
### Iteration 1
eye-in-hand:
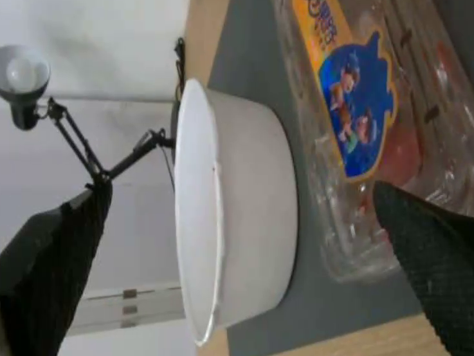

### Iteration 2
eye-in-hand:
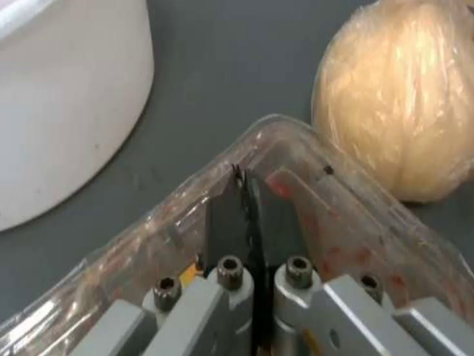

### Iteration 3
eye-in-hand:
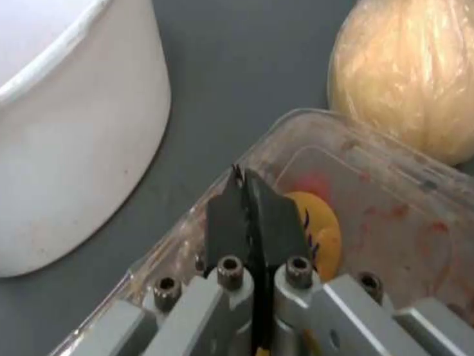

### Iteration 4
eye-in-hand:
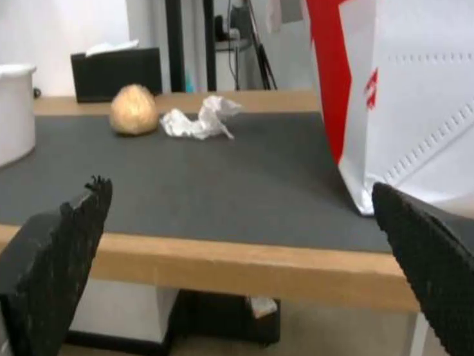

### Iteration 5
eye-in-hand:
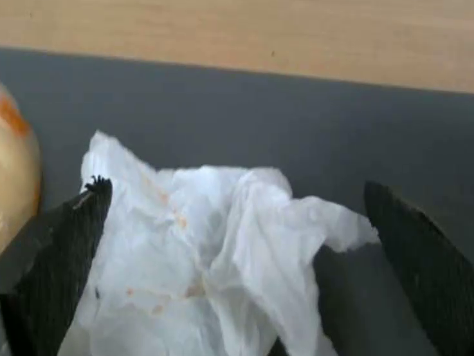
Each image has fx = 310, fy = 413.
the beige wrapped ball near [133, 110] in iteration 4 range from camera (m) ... 0.496
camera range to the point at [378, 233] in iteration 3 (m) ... 0.147
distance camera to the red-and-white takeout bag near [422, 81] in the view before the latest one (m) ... 0.243
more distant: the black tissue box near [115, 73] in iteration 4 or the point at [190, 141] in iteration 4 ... black tissue box near [115, 73] in iteration 4
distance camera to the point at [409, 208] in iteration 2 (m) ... 0.154
